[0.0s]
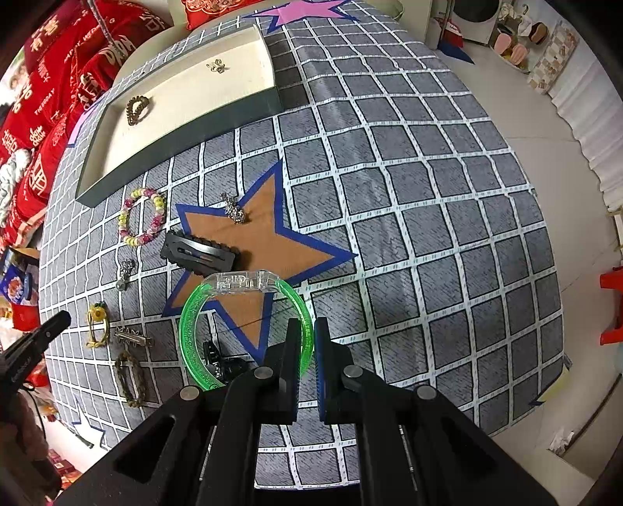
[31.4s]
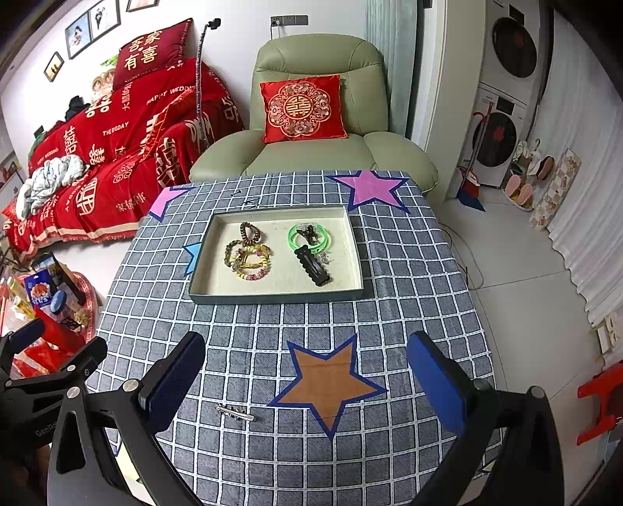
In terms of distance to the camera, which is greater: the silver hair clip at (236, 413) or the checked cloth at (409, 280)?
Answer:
The checked cloth.
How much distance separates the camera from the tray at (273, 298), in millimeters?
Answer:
376 millimeters.
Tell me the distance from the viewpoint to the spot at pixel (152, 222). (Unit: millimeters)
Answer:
545 millimeters.
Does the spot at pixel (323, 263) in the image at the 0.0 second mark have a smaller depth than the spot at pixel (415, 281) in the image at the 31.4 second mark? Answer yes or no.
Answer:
Yes.
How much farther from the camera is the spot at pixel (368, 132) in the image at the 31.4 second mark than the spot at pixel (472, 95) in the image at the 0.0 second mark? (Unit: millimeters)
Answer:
944 millimeters.
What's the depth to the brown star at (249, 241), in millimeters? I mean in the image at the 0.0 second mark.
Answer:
181 millimeters.
